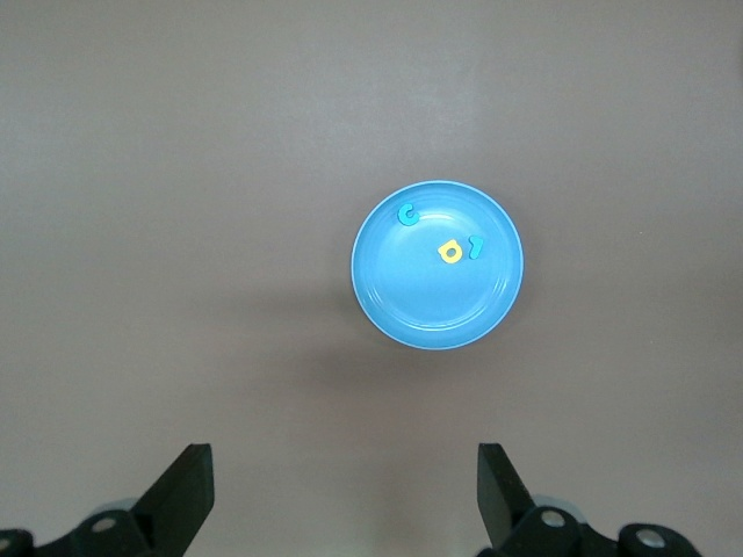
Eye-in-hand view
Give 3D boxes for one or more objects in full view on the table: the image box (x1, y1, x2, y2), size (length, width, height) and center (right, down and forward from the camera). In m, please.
1. blue plate: [351, 181, 524, 349], [0.192, 0.191, 0.020], [0.076, -0.014, 0.529] m

